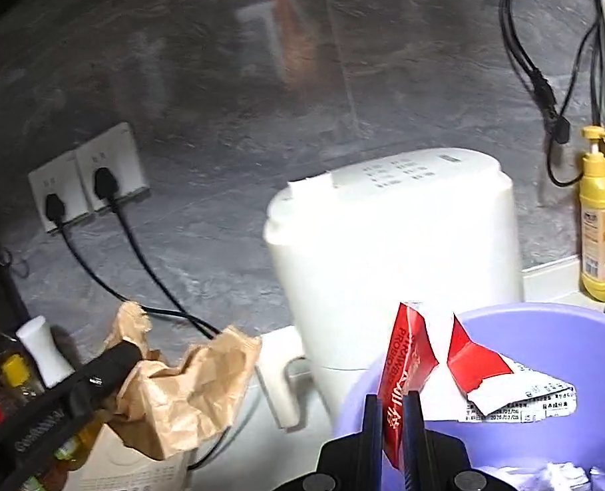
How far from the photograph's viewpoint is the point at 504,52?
0.430 metres

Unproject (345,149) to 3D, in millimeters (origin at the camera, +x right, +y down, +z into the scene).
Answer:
(48, -115, 478)

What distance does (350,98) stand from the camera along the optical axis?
1.507ft

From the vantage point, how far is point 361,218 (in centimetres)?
26.3

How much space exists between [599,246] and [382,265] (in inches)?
14.45

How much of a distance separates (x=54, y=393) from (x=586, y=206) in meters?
0.564

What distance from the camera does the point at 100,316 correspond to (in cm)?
54.4

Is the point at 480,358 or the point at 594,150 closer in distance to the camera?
the point at 480,358

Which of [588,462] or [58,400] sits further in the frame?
[588,462]

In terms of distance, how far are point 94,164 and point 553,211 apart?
61.5cm

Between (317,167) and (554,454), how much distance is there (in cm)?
39.3

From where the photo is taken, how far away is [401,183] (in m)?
0.292

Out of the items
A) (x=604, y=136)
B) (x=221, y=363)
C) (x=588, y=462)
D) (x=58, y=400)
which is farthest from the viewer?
(x=604, y=136)

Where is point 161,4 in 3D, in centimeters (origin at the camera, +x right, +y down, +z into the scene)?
(-18.7, -29.7, 42.1)

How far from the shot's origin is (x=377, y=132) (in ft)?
1.546

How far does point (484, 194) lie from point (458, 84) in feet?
0.839

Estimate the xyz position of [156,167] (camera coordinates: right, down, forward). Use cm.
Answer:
(-18.4, -9.9, 48.3)

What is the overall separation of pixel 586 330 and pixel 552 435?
97mm

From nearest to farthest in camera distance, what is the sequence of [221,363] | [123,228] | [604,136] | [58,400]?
[58,400]
[221,363]
[604,136]
[123,228]

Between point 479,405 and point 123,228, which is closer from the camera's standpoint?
point 479,405

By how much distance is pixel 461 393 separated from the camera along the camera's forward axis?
0.127 metres

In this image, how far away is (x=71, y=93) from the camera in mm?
450

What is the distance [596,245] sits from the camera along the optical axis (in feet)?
1.431
